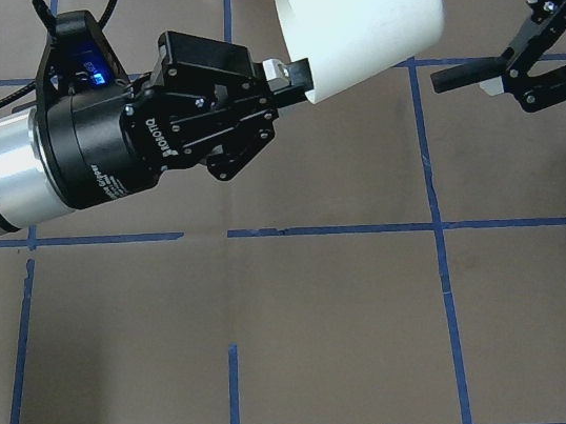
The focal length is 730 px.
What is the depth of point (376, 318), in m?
0.833
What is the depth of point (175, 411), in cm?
79.9
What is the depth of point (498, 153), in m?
0.908
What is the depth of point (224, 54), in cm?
45.0
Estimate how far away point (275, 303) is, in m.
0.842
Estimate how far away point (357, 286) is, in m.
0.845
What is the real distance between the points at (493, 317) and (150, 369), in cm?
39.0
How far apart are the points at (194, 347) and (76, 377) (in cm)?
13.6
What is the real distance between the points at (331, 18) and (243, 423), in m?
0.501
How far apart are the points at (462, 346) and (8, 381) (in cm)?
50.6
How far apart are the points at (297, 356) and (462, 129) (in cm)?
36.4
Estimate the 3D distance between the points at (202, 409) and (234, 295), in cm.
13.7
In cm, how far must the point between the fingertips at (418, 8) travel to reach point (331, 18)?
6.0
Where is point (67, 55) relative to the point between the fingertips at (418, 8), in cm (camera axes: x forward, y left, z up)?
7.9, 22.0, -0.6
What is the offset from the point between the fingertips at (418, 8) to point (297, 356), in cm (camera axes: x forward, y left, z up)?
38.7, 2.7, -26.1
